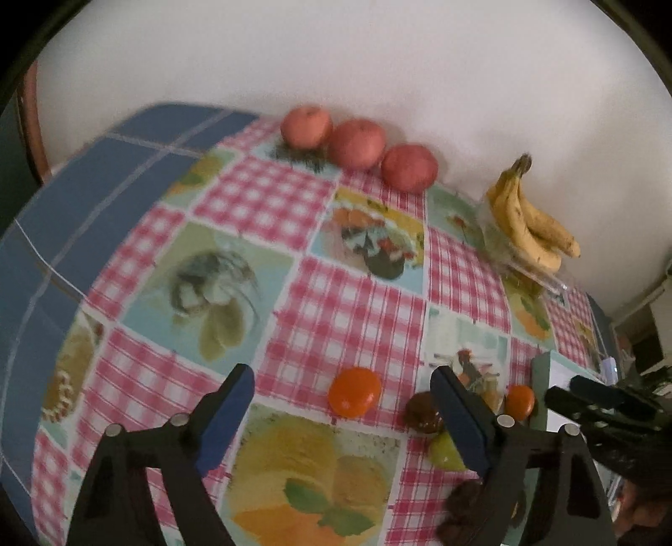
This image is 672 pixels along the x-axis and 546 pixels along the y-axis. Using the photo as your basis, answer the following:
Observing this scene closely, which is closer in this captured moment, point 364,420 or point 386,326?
point 364,420

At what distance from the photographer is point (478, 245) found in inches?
12.96

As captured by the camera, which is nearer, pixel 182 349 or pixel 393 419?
pixel 182 349

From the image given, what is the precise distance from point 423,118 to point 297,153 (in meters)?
0.201

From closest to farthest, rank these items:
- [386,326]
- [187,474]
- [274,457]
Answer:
[187,474], [274,457], [386,326]

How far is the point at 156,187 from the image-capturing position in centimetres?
21.6

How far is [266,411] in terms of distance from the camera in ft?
0.510

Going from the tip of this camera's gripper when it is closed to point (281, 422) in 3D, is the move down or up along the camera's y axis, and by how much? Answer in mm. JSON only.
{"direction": "down", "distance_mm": 50}

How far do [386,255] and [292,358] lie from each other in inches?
5.37

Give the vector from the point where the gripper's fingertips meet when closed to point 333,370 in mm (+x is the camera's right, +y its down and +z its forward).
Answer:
(-5, 20, 54)

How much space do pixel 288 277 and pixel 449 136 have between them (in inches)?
13.21

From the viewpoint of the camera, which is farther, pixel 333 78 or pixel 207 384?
pixel 333 78

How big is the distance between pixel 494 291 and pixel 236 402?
12.00 inches

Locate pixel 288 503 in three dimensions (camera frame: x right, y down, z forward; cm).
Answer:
(-3.4, 13.7, 12.7)

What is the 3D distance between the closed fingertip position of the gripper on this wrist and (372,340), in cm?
7.9

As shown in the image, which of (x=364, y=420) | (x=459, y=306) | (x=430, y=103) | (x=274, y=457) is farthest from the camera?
(x=430, y=103)

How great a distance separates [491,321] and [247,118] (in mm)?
464

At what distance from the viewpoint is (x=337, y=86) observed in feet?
0.984

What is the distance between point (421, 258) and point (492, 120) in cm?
26.9

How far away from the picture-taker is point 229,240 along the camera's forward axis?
0.689 feet

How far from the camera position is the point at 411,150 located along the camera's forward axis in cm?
28.9

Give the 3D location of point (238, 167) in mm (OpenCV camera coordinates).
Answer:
(-120, -149, 259)

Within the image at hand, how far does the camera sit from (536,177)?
31.3 cm

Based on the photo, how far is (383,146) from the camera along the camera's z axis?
11.61 inches

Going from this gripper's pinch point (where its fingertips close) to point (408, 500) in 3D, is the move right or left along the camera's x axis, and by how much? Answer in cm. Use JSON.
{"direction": "right", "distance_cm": 5.1}

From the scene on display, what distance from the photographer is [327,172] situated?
30.1 centimetres

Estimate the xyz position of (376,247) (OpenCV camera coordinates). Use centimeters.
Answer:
(3.6, -4.8, 25.3)
